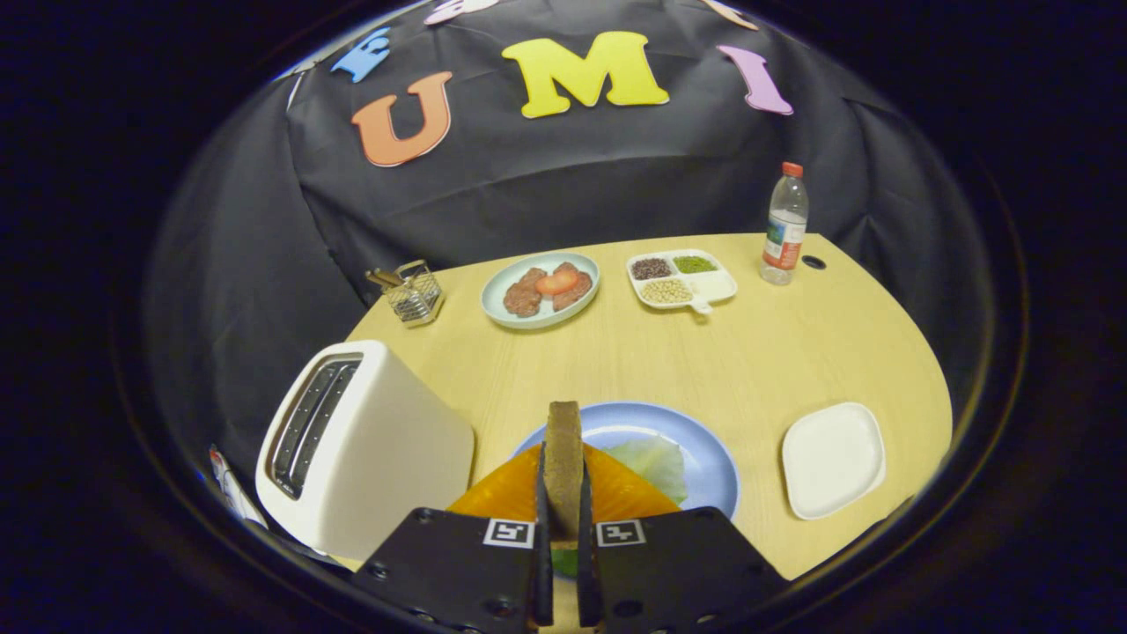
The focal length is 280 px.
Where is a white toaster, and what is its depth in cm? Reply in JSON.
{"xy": [365, 454], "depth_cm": 12.1}
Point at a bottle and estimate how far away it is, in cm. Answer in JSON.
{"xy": [788, 214], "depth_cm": 30.0}
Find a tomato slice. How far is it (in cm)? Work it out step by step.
Location: (553, 284)
Opposite edges: (537, 290), (577, 276)
Apparent span = √((577 - 537)² + (290 - 276)²) = 42 px
Real span ≈ 7.3 cm
Distance = focal length · real span / apparent span = 280 · 7.3 / 42 = 48.7 cm
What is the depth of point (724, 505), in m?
0.153
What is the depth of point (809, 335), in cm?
29.8
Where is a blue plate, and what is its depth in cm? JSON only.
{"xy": [620, 421], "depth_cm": 25.3}
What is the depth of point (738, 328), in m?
0.345
